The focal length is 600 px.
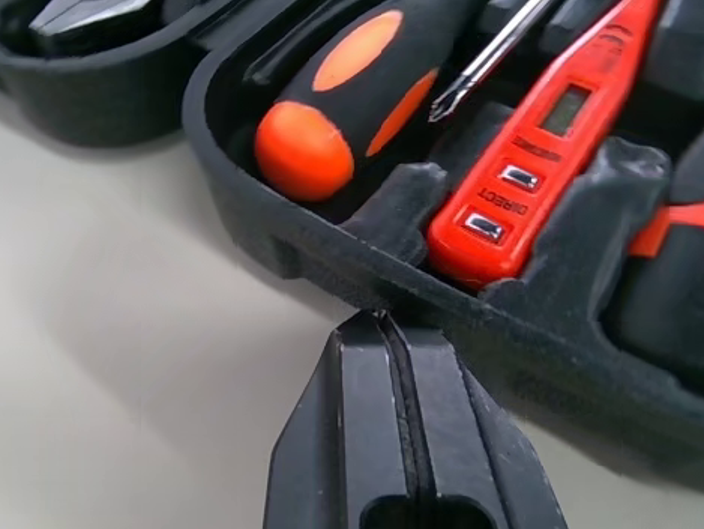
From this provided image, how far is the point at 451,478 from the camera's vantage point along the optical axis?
0.194 ft

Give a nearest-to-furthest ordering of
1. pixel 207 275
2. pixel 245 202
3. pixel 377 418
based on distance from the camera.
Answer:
pixel 377 418, pixel 245 202, pixel 207 275

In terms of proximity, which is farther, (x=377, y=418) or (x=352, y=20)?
(x=352, y=20)

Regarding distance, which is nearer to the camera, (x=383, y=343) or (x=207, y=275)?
(x=383, y=343)

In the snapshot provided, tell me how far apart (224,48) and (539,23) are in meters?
0.074

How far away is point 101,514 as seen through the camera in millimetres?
97

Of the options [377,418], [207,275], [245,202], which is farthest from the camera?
[207,275]

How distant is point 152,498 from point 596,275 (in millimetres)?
83

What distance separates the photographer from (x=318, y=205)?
0.395 feet

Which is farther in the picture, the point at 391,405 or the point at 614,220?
the point at 614,220

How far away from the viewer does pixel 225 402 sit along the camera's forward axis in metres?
0.108

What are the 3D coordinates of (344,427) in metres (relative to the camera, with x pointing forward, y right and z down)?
(0.064, -0.001, 0.018)

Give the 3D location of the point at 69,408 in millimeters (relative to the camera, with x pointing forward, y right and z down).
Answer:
(107, -53, 27)

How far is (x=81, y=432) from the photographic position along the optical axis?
10.5 centimetres

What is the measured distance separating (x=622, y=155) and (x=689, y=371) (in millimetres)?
42

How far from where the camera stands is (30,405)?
0.108 metres

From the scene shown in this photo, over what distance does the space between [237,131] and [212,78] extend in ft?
0.040

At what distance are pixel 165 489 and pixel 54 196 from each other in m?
0.076

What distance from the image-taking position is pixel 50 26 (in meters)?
0.132

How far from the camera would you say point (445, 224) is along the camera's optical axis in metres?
0.105

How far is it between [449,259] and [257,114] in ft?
0.177

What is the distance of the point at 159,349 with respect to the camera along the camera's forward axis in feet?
0.373

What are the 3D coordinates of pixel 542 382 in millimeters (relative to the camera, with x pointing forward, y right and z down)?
(92, 29, 18)
